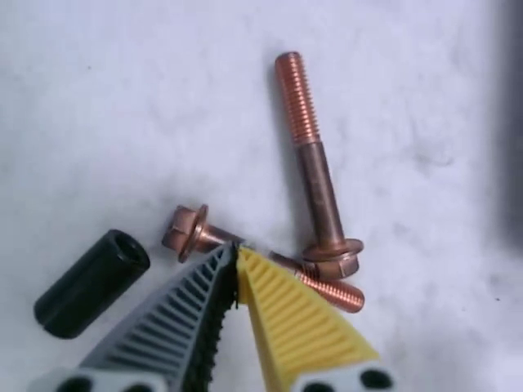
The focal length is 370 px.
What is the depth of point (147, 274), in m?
0.128
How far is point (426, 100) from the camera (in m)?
0.128
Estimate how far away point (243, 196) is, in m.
0.127
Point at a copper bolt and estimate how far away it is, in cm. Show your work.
Location: (333, 252)
Opposite edges: (282, 97), (342, 277)
Size in the image = sqrt((342 - 282)^2 + (277 - 97)^2) = 190 px
Actual size ≈ 6.3 cm
Distance from the camera = focal length * actual size / size in the image = 370 * 6.3 / 190 = 12.3 cm
